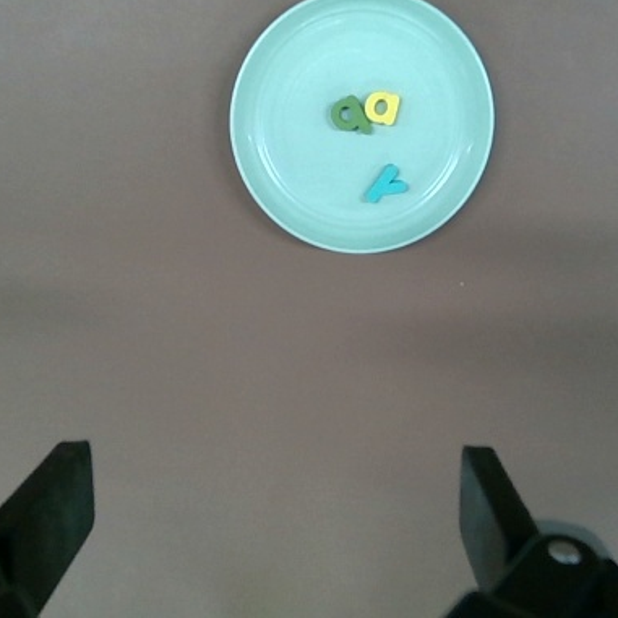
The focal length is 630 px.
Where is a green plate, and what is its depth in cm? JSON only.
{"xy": [287, 163], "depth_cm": 49.3}
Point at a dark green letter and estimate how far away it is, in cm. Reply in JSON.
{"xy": [347, 112], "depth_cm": 48.5}
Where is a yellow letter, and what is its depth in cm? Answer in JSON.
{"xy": [385, 106], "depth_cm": 48.2}
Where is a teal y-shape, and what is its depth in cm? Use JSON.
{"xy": [385, 184], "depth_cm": 49.4}
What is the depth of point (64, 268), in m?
0.525
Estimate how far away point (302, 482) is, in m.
0.567
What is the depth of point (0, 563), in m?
0.110
